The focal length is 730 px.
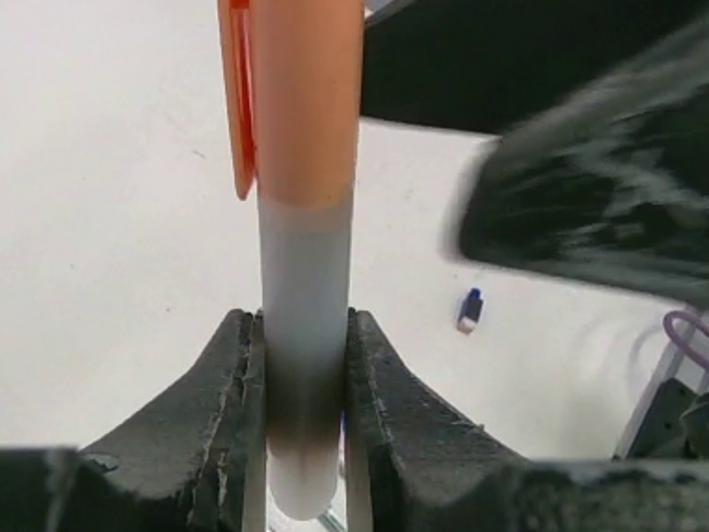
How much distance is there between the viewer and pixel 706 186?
0.083 metres

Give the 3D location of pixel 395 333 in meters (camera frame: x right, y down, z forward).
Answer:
(0.031, 0.053, 0.579)

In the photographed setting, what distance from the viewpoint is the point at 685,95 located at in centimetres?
7.7

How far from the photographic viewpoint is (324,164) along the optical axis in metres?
0.098

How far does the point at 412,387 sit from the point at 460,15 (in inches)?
2.54

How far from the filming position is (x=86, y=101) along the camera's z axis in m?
0.602

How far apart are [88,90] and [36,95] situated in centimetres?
4.3

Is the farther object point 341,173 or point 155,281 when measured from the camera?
point 155,281

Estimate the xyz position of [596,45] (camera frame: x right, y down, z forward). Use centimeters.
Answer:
(4.4, -4.0, 13.4)

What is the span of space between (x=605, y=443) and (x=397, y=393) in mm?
539

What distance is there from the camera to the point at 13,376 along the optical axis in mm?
468

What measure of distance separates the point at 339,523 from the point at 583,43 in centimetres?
40.6

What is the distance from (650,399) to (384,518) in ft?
1.989

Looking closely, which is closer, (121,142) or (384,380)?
(384,380)

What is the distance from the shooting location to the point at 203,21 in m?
0.695

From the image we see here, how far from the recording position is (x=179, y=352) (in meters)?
0.514

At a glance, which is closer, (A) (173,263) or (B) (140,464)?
(B) (140,464)

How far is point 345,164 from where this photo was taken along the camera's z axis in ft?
0.332

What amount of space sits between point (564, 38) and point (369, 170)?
1.742ft

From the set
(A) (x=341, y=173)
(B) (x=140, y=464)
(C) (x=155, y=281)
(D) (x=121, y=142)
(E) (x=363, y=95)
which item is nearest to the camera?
(B) (x=140, y=464)

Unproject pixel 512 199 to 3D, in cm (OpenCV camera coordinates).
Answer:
(1.7, -0.7, 7.9)

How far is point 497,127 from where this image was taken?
0.448ft

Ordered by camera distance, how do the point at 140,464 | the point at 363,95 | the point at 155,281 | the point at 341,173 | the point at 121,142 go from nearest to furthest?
the point at 140,464
the point at 341,173
the point at 363,95
the point at 155,281
the point at 121,142
